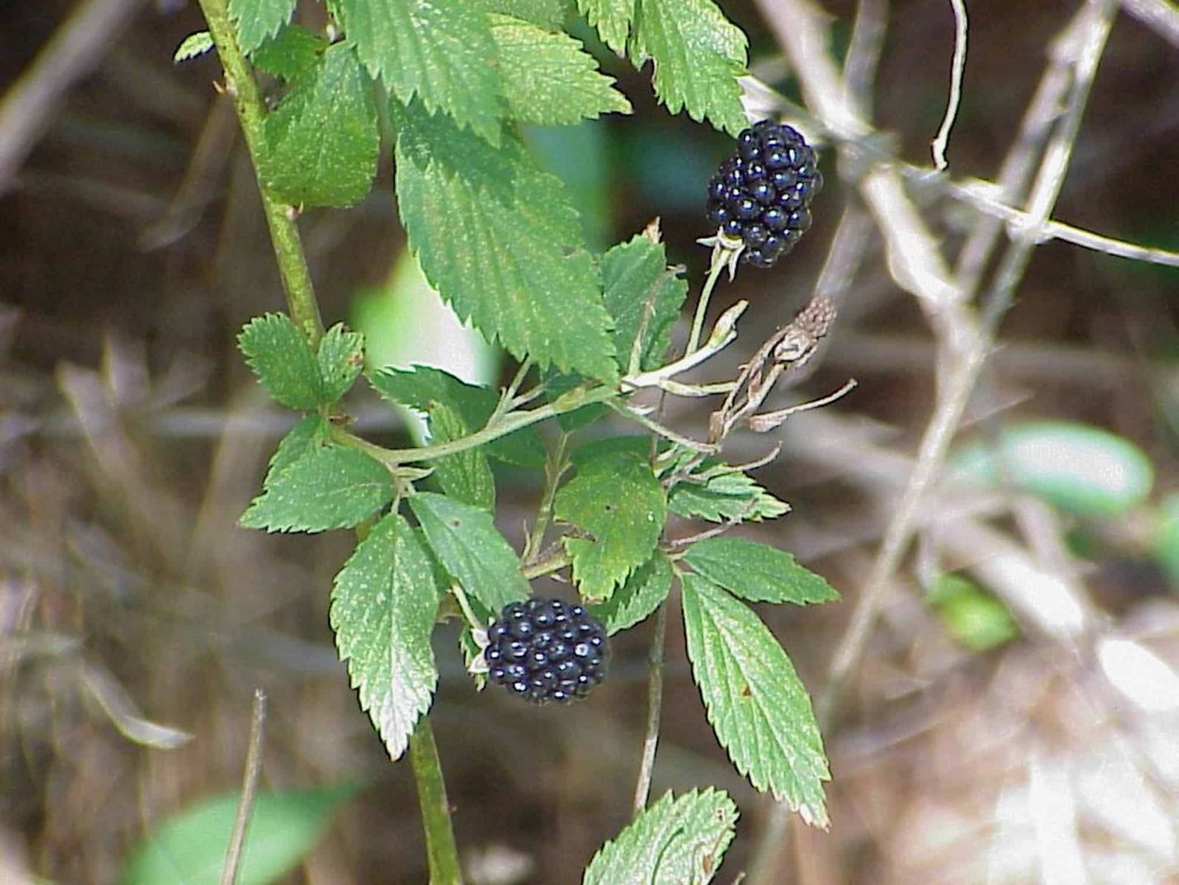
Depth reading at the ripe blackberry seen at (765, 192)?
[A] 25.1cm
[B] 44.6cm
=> [A] 25.1cm
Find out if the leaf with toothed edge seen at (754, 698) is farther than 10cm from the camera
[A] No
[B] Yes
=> [B] Yes
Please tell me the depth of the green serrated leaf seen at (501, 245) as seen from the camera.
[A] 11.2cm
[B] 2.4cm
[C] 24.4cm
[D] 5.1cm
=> [C] 24.4cm
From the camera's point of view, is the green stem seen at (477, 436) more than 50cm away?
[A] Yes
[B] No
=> [B] No
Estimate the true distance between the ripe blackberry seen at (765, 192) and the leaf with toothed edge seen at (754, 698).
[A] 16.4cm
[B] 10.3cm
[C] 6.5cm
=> [C] 6.5cm
